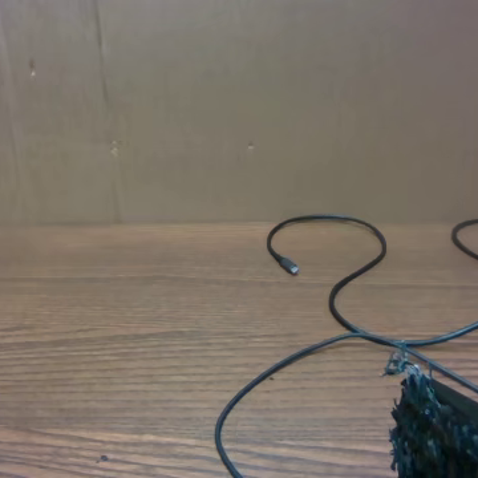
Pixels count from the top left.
Relative to my fingertips, how far to the side is the small plug at (x=288, y=264) (centimetres)?

11.2 centimeters to the right

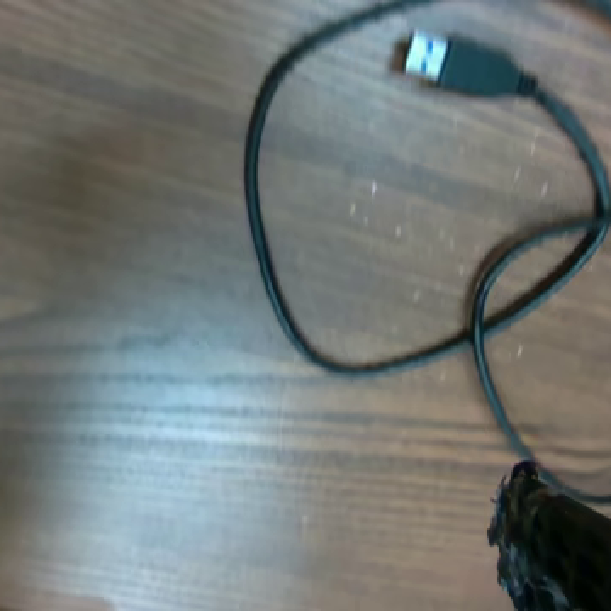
Relative to my fingertips, how far to the side is the USB plug (centimetres)?

7.4 centimeters to the right

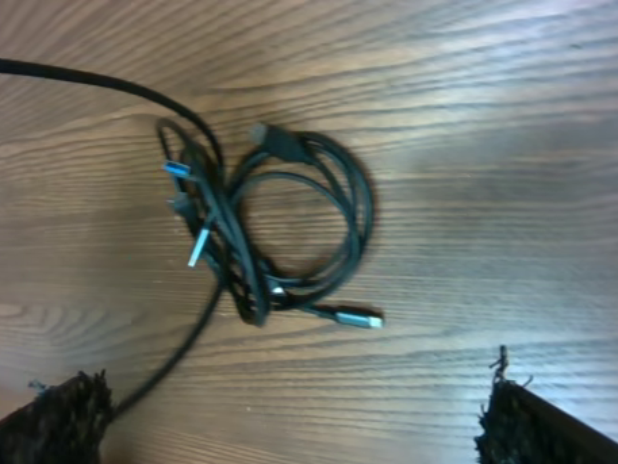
Relative to my fingertips, how far to the side is the small plug at (x=279, y=141) (centimetres)?

1.4 centimeters to the left

